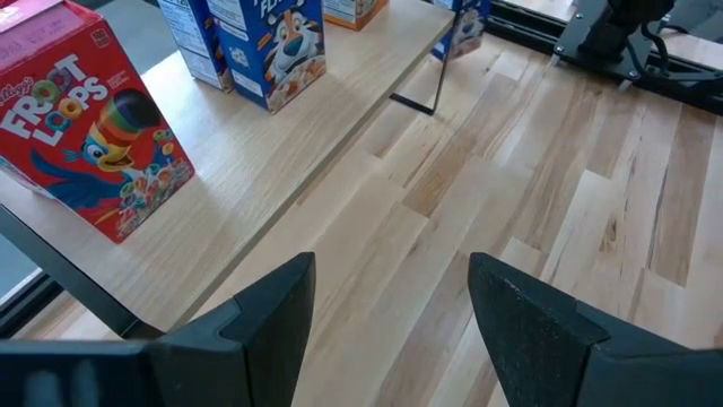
To move the red box at [92, 150] to the centre of the picture, should it be slid right or left? Answer: right
If the camera swivels sideways, in which direction, right or left, is the red box at [92, 150] lost before it is ever centred? Answer: right
